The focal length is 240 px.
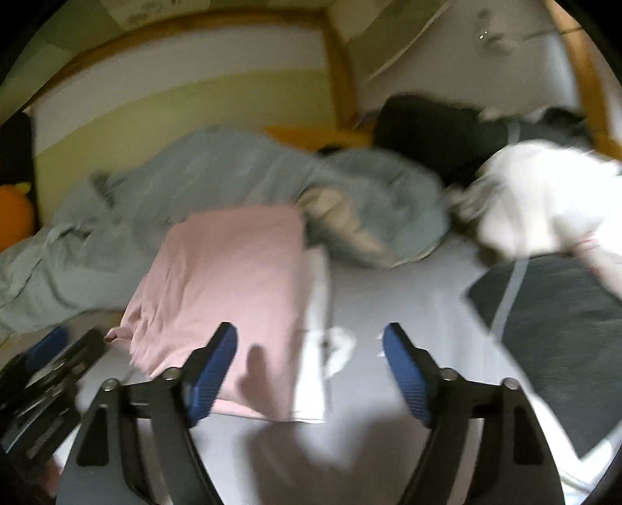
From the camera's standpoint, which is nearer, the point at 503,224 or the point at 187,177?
the point at 503,224

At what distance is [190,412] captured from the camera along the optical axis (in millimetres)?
60

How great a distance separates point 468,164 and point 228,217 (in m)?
0.351

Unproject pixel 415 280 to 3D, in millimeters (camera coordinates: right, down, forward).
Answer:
(122, 21, 257)

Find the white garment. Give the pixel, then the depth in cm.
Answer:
(315, 310), 20.0 cm

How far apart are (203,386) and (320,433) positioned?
100mm

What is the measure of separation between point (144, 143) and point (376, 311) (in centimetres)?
97.6

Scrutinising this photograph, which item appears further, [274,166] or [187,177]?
[187,177]

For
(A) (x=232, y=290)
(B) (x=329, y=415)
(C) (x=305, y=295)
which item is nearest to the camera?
(B) (x=329, y=415)

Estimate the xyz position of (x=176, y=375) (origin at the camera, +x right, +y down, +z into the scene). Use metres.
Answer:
(-0.048, 0.041, 0.069)

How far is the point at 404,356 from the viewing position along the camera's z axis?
0.275 ft

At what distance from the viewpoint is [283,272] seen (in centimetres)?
19.2

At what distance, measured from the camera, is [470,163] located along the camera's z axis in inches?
11.13

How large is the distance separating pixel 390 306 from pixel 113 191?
0.907 m

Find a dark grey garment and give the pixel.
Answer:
(551,333)

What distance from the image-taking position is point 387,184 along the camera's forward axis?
0.399 metres

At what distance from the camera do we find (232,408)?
13.5cm

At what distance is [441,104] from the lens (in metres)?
0.313

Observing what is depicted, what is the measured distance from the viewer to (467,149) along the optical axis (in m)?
0.277
